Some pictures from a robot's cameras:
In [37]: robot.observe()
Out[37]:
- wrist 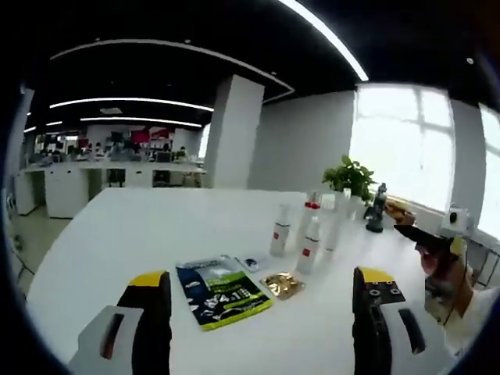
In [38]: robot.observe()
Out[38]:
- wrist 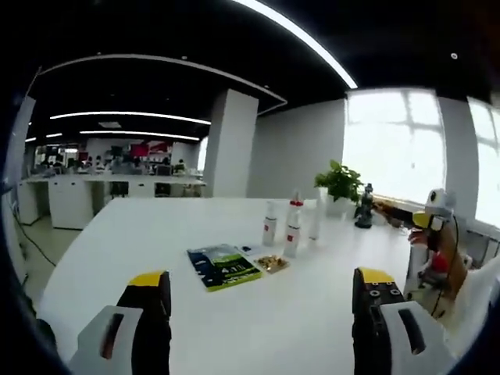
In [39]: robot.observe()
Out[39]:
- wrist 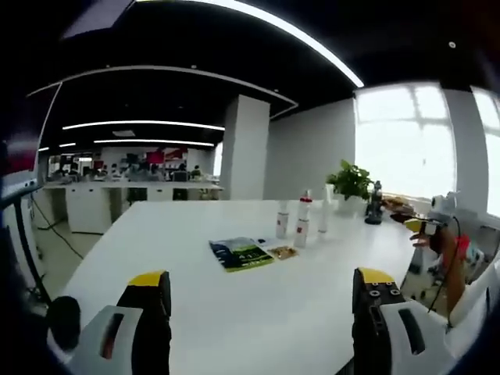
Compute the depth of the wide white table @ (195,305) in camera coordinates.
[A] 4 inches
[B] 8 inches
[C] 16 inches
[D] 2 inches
B

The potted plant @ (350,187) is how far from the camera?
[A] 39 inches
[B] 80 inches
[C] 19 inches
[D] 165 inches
A

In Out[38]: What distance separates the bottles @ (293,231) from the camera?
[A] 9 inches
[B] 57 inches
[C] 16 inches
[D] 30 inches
C

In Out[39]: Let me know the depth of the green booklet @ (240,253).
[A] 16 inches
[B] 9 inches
A

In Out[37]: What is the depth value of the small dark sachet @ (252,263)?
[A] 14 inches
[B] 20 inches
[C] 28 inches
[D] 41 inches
A

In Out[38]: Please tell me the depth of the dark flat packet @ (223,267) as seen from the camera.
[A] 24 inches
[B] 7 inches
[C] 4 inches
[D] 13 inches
D

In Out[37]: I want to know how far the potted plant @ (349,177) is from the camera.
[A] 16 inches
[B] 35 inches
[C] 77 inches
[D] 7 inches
B

